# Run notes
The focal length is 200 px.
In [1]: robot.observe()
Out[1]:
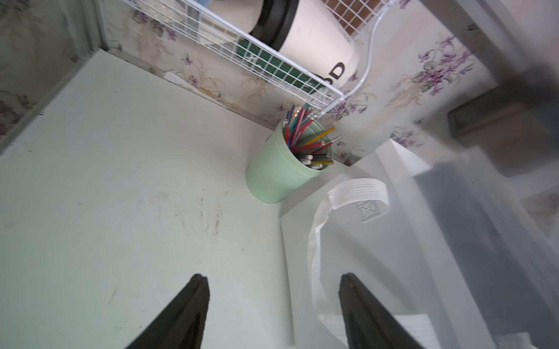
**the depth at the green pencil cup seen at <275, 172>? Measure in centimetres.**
Estimated at 33.3 cm.

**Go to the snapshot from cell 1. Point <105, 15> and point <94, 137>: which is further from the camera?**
Farther: point <105, 15>

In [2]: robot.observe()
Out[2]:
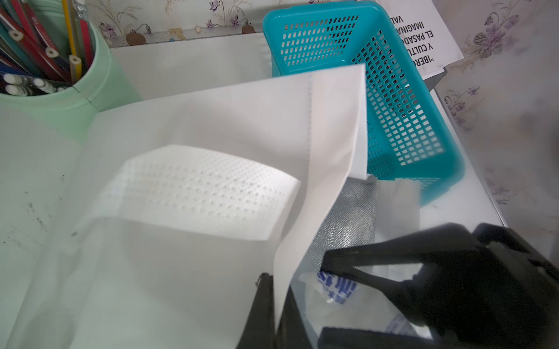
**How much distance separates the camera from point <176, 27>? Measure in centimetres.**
About 39.6 cm from the camera.

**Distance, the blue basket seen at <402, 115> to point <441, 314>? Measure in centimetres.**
Around 37.2 cm.

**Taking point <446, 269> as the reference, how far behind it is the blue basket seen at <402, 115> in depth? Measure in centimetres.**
29.3 cm farther.

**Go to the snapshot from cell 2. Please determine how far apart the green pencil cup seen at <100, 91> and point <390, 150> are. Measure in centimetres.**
They're about 48.5 cm apart.

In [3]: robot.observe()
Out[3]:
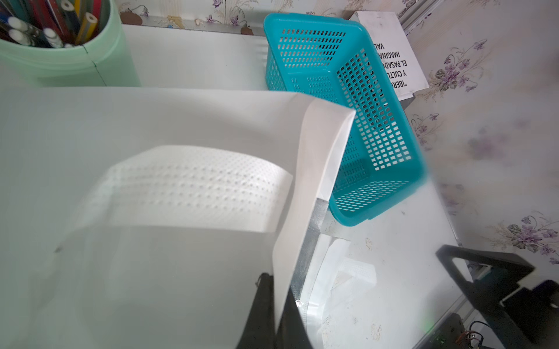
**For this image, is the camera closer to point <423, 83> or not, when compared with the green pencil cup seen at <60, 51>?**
No.

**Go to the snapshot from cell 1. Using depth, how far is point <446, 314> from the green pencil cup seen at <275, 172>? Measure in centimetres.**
It's about 24.8 cm.

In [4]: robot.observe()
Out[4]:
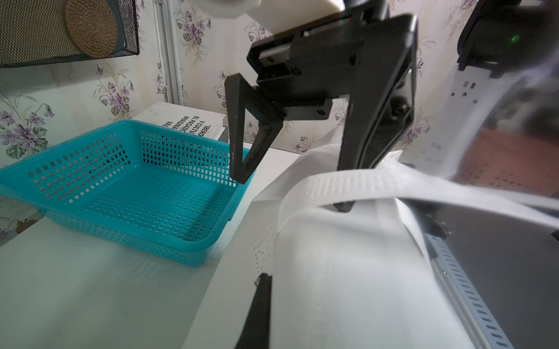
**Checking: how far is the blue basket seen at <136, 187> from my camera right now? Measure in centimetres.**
I'd say 44.7 cm.

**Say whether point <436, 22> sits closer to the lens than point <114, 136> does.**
No.

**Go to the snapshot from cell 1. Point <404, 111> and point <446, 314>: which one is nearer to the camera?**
point <446, 314>

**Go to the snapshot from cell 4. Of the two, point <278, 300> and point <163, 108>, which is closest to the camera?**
It looks like point <278, 300> is nearer.

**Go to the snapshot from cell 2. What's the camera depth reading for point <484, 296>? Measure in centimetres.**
About 9.3 cm.

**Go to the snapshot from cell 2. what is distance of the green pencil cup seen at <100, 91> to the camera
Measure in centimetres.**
Around 19.5 cm.

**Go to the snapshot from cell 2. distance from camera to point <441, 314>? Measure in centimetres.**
11.3 cm or so.

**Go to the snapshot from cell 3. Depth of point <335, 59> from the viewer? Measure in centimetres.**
I'd say 48.2 cm.

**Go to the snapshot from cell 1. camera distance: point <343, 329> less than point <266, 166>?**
Yes.

